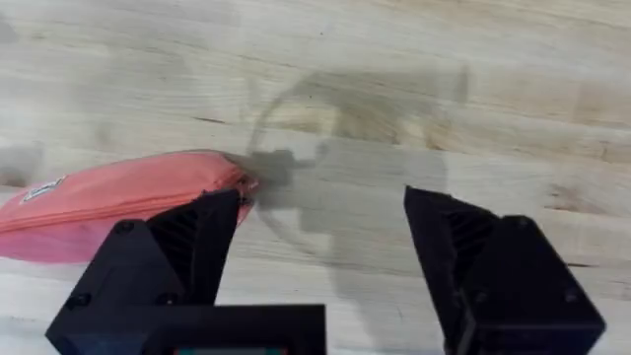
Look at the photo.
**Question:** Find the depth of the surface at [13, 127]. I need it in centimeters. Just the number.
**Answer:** 34.8

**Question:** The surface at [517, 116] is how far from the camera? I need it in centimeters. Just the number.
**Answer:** 36.6

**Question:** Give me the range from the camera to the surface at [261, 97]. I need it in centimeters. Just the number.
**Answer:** 35.4

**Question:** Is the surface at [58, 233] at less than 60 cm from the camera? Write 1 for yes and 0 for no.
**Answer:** 1

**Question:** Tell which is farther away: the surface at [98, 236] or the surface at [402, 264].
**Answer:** surface at [402, 264]

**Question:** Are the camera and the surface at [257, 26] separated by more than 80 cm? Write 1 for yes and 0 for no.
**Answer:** 0

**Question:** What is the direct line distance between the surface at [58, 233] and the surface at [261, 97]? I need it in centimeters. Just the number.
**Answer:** 20.4

